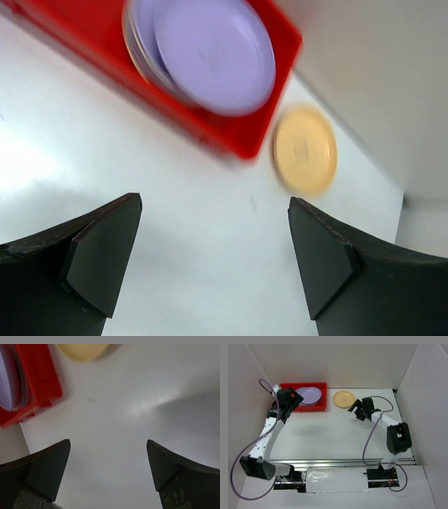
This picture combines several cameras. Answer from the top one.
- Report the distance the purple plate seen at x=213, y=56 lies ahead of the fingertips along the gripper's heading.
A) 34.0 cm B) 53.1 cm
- A
